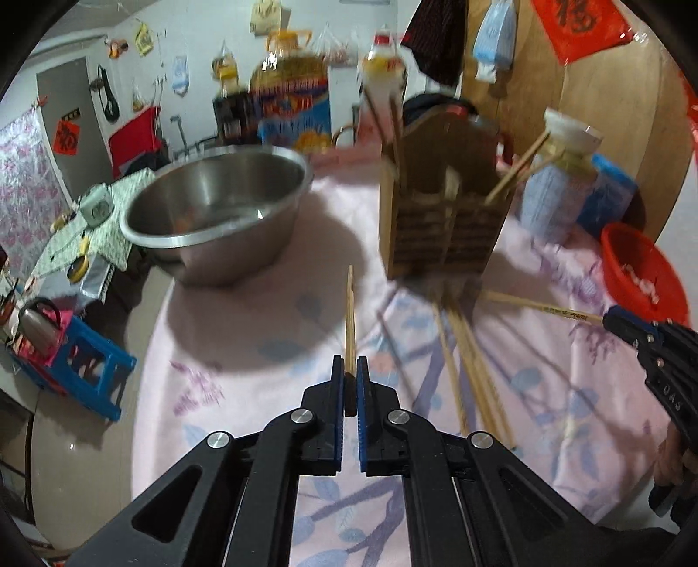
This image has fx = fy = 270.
<question>Need to know if the pink flowered tablecloth located at (x=244, y=331) is further from the camera than the steel bowl located at (x=218, y=209). Return a boolean.</question>
<answer>false</answer>
<question>How much farther into the scene does the surface at (x=545, y=195) lie than the wooden utensil holder located at (x=440, y=205) in m? Reply in plain English.</question>
<answer>The surface at (x=545, y=195) sits 0.093 m further back.</answer>
<question>Compute the depth of the surface at (x=232, y=210) in camera coordinates. Measure in m. Reply in plain English.</question>
<answer>Its depth is about 0.420 m.</answer>
<question>How much is the distance from the steel bowl located at (x=218, y=209) to the surface at (x=470, y=151) in m? Reply in plain English.</question>
<answer>Looks like 0.401 m.</answer>
<question>What's the straight distance from the pink flowered tablecloth located at (x=244, y=331) over to the wooden utensil holder located at (x=440, y=205) in m? Reply in plain English.</question>
<answer>Straight line: 0.253 m.</answer>
<question>What is the depth value of the surface at (x=281, y=286) in m? Reply in plain English.</question>
<answer>0.329 m from the camera.</answer>
